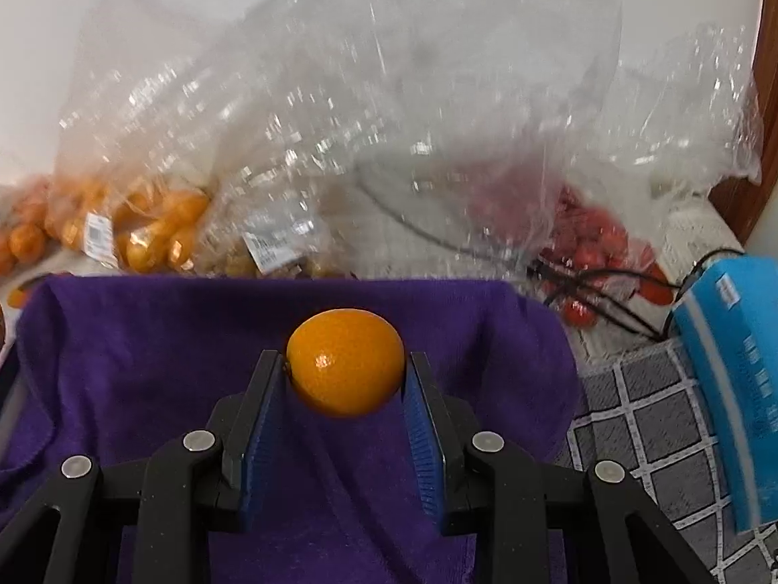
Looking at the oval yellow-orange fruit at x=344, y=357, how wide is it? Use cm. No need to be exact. about 3 cm
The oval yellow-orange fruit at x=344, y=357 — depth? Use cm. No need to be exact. about 11 cm
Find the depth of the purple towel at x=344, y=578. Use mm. about 147 mm
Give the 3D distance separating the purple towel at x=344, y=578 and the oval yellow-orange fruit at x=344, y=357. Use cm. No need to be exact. about 13 cm
